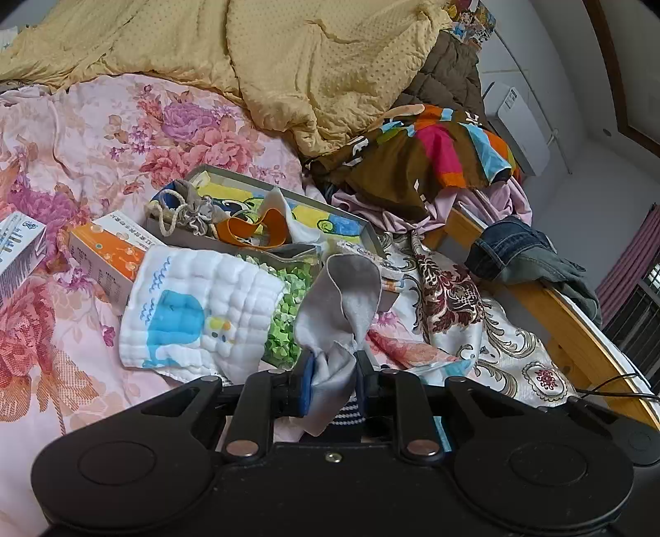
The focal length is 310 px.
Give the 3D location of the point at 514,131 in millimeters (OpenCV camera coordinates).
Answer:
(1039, -880, 1392)

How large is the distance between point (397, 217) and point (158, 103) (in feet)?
1.853

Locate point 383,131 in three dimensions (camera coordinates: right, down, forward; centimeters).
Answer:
(12.3, -38.0, 68.9)

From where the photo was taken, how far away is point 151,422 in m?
0.062

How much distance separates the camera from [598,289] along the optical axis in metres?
1.901

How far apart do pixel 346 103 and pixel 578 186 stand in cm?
267.4

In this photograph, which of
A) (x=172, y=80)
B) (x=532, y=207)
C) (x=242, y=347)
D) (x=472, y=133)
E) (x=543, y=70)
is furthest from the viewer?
(x=532, y=207)

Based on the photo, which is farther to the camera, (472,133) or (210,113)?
(472,133)

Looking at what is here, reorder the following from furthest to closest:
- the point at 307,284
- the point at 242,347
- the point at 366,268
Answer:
the point at 307,284
the point at 242,347
the point at 366,268

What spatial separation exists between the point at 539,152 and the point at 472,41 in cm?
90.1

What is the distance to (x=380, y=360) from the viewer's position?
0.367 meters

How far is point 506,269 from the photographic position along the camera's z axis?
1.558 feet

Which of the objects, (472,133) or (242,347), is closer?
(242,347)

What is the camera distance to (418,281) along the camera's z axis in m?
0.494

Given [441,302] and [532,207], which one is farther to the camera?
[532,207]

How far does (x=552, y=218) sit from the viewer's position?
231.2 centimetres

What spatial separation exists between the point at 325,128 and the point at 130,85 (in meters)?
0.494

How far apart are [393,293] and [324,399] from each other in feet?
0.970

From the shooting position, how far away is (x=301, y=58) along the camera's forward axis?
30.33 inches

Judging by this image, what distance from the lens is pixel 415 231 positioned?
2.010 feet

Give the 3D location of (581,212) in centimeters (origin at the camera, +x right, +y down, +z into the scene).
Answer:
(224.3, -65.4, 206.7)

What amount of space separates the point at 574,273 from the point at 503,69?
5.197 ft

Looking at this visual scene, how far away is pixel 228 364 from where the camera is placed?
0.712 feet
